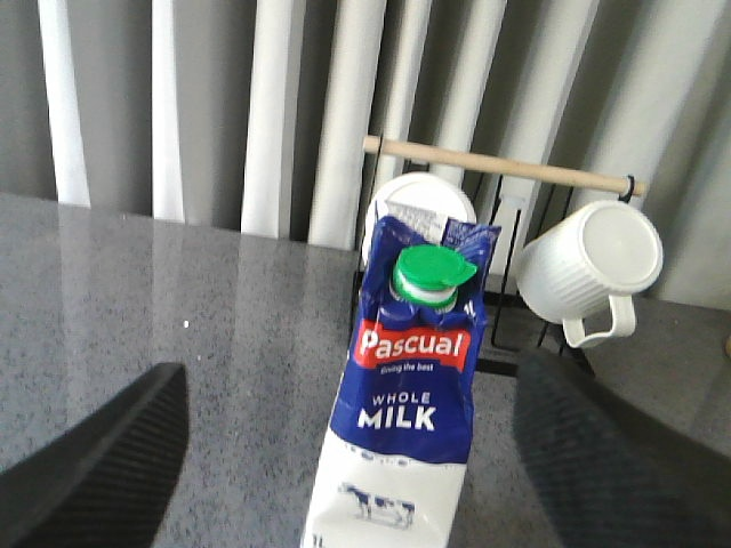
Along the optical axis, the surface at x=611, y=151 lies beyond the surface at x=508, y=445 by 17.5 cm.
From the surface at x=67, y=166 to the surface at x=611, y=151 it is 60.6 cm.
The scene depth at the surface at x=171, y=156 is 63.5 cm.
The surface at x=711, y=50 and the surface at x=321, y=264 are 45.8 cm apart.
